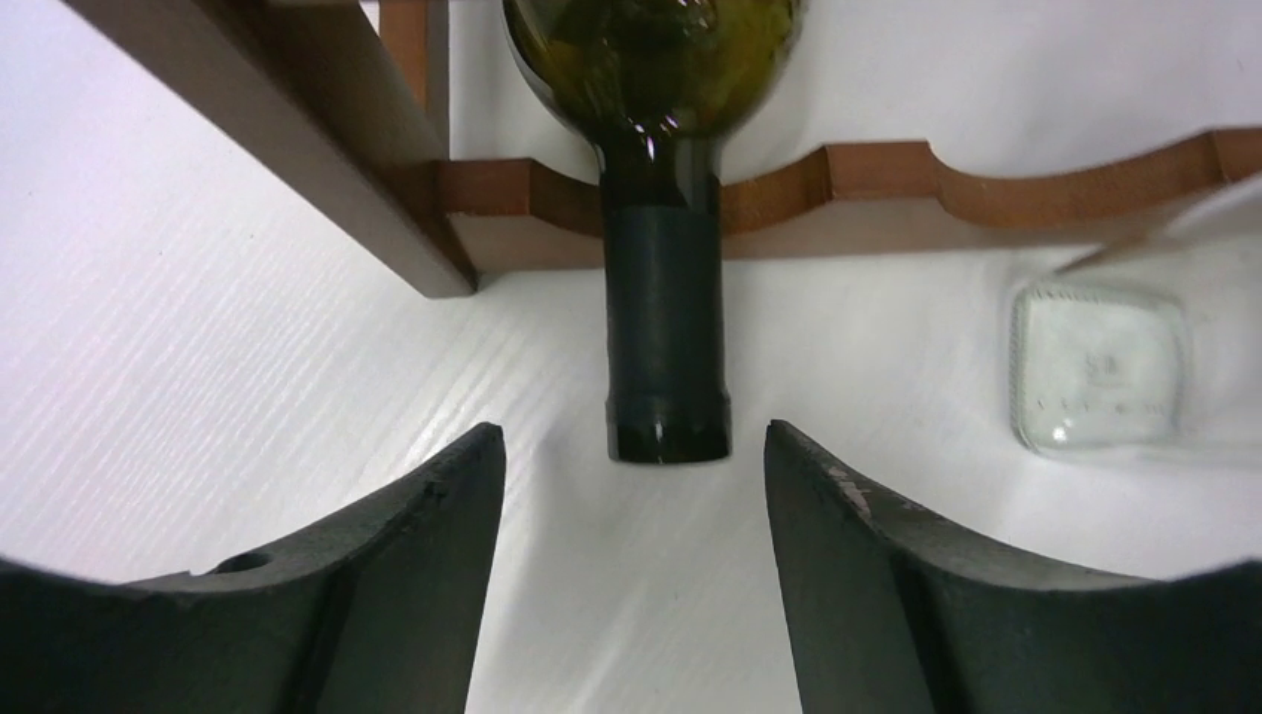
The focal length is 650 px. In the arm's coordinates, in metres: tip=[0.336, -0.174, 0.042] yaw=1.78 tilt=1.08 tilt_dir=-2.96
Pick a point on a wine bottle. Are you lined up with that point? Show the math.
Wine bottle: pixel (651, 70)
Where the gripper would land if lowered straight down: (632, 439)
Gap right in the picture ≈ 0.004 m
Gap up in the picture ≈ 0.076 m
Picture right, in the arm's axes = (cos(yaw), sin(yaw)) = (cos(1.78), sin(1.78)) = (-0.208, 0.978)
Picture up, in the arm's axes = (-sin(yaw), cos(yaw)) = (-0.978, -0.208)
Move = gap right * picture right + gap up * picture up = 0.004 * (-0.208, 0.978) + 0.076 * (-0.978, -0.208) = (-0.075, -0.012) m
New position = tip + move = (0.336, -0.174) + (-0.075, -0.012) = (0.261, -0.186) m
Distance to move = sqrt((-0.075)^2 + (-0.012)^2) = 0.076 m
Lined up (within 0.02 m)? 0.076 >= 0.02, so no
